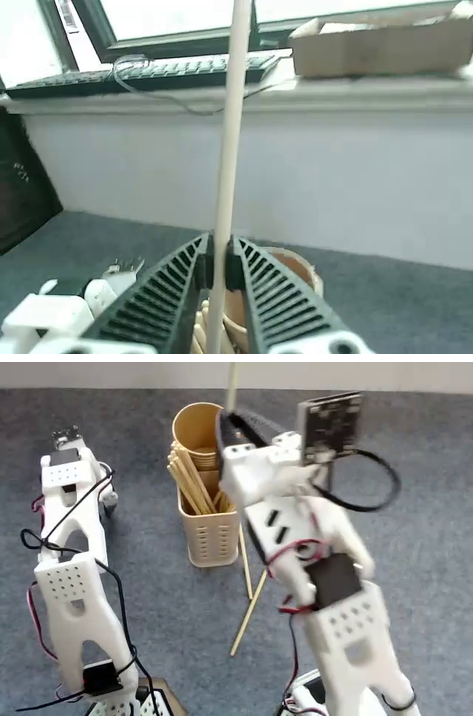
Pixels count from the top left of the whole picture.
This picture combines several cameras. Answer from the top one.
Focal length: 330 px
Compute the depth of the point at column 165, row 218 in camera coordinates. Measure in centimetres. 64.2
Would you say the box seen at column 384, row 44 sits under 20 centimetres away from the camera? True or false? False
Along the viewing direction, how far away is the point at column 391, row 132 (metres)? 0.400
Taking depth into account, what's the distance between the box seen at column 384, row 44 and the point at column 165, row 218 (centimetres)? 46.9
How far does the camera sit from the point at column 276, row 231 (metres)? 0.546
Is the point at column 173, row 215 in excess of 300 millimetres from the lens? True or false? True
